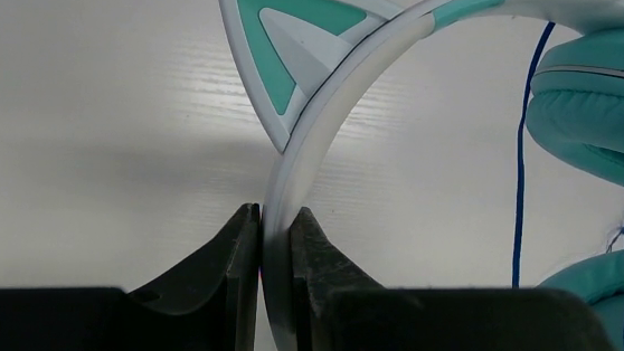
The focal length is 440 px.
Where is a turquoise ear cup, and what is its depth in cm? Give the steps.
Position in the image: (582, 84)
Edges: (575, 167), (583, 36)
Apparent size = √((583 − 575)² + (167 − 36)²) = 131 px
Real size ≈ 4.3 cm
Depth = focal length × real size / apparent size = 440 × 4.3 / 131 = 14.4 cm
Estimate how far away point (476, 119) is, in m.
0.378
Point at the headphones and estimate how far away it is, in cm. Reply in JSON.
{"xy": [313, 41], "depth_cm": 12.0}
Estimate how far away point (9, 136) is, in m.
0.257
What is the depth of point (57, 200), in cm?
26.6
